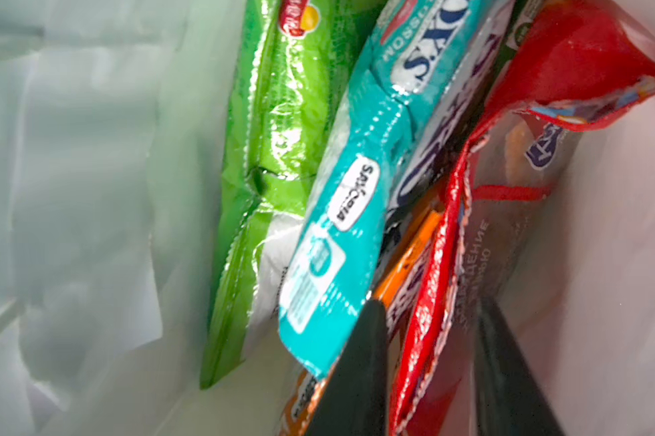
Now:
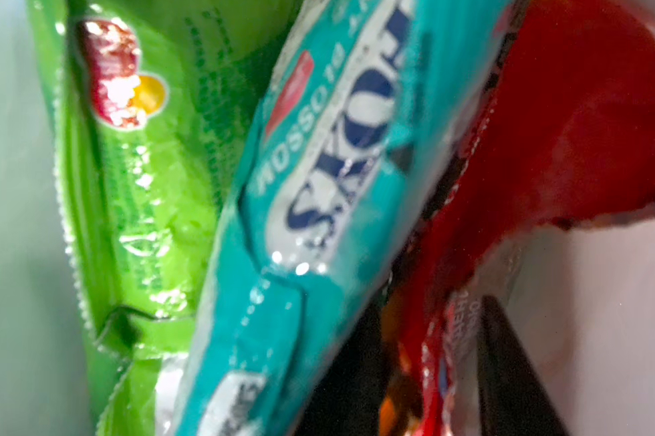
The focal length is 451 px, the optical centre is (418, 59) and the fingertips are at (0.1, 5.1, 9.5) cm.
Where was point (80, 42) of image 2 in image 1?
out of view
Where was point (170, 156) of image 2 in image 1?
[312, 60]
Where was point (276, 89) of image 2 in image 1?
[387, 17]
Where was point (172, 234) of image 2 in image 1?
[301, 116]
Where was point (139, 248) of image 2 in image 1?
[280, 122]
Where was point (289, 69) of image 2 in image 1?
[397, 7]
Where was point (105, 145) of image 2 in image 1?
[278, 47]
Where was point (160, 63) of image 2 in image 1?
[319, 0]
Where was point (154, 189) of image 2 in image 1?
[300, 79]
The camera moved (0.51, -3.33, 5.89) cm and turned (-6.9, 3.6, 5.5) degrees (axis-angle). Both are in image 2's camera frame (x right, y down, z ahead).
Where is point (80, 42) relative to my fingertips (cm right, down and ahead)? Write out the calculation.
Match in image 1: out of view, so can't triangulate
Depth by eye ≈ 9.5 cm
Right of the camera = (x - centre x) × depth / focal length = (80 - 418) × 9.5 / 451 = -7.1 cm
Down from the camera = (y - centre y) × depth / focal length = (42 - 59) × 9.5 / 451 = -0.4 cm
Offset = (right, down, depth) - fingertips = (-7.1, -0.4, 9.5) - (0.1, 5.1, 9.5) = (-7.2, -5.5, 0.0) cm
Between the fingers? no
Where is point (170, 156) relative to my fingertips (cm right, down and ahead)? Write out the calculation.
Match in image 1: (312, 60)
Lens distortion: small
With the camera's turn undone = (312, 60) rotated by (6.9, -3.6, -5.5) degrees = (279, 17)
Parallax in y = 17 - 156 = -139 px
Pixels from centre = 17 - 59 = -42 px
Depth = (focal length × move down - pixels from centre × move ahead) / parallax = (451 × (-3.33) - (-42) × 5.89) / (-139) = (-1501.83 - (-247.38)) / (-139) = -1254.45 / (-139) = 9.0 cm
Right of the camera = (x - centre x) × depth / focal length = (170 - 418) × 9.0 / 451 = -4.9 cm
Down from the camera = (y - centre y) × depth / focal length = (156 - 59) × 9.0 / 451 = 1.9 cm
Offset = (right, down, depth) - fingertips = (-4.9, 1.9, 9.0) - (0.1, 5.1, 9.5) = (-5.0, -3.2, -0.5) cm
Between the fingers? no
